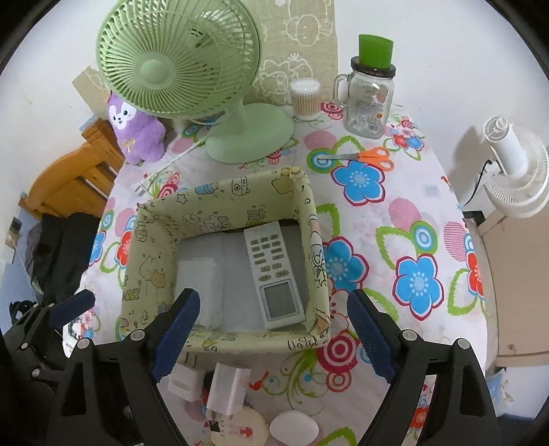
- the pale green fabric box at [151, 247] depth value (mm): 219
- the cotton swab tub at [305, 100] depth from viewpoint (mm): 324
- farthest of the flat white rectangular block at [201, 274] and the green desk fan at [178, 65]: flat white rectangular block
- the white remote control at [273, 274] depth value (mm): 225
